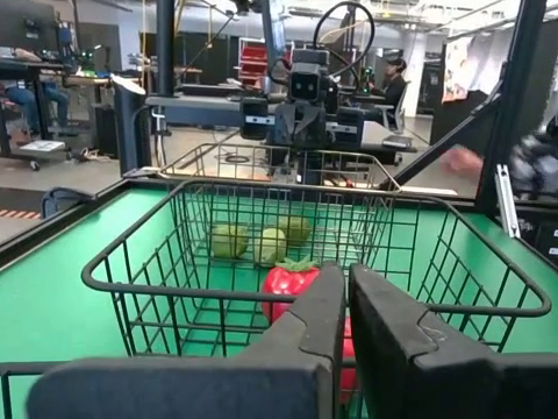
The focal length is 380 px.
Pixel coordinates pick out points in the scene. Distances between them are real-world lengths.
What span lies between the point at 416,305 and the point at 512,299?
0.46 m

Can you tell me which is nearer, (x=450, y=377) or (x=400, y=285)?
(x=450, y=377)

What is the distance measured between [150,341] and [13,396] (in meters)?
0.10

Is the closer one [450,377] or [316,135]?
[450,377]

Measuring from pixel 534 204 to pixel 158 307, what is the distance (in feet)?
2.65

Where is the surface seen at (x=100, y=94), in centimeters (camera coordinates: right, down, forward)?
(-224.6, -145.0, 497.6)

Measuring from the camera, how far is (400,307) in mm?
74

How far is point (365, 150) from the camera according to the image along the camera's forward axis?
3.740 ft

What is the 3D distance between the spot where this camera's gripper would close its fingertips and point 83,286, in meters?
0.42

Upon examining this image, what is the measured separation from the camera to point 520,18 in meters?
0.64

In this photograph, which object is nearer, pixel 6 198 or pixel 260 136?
pixel 260 136

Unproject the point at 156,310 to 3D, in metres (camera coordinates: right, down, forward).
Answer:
(-0.117, 0.097, 0.372)

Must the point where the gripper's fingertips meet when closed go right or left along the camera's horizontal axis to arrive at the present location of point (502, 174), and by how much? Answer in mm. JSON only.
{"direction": "right", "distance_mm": 437}

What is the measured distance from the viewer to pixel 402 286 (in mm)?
462

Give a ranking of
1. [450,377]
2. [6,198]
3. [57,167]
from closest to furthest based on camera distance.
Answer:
[450,377], [6,198], [57,167]

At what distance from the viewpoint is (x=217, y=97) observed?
4.474ft

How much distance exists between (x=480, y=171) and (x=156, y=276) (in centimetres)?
68.9

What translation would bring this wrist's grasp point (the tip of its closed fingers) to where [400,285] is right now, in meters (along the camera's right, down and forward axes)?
(0.135, 0.077, 0.357)

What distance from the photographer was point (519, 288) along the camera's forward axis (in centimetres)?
46.6

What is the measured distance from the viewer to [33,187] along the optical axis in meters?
3.75

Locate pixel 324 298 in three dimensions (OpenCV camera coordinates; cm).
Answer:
(1.0, 1.9, 8.0)

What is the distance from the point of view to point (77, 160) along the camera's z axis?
473.8 centimetres

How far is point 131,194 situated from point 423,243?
21.70 inches

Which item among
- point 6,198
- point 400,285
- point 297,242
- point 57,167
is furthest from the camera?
point 57,167

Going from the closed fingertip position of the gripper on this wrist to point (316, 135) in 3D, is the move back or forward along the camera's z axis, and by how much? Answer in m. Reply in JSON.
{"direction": "forward", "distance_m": 0.443}

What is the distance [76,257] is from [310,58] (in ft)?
1.43

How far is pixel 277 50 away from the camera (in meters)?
1.14
